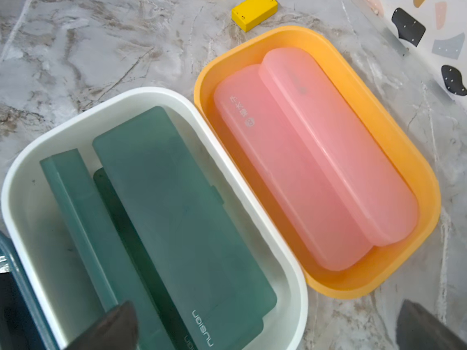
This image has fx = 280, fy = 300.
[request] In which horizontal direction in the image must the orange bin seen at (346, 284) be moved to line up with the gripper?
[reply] Left
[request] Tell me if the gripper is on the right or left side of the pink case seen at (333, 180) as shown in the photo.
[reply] Left
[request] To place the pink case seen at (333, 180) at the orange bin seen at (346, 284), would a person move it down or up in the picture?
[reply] Down
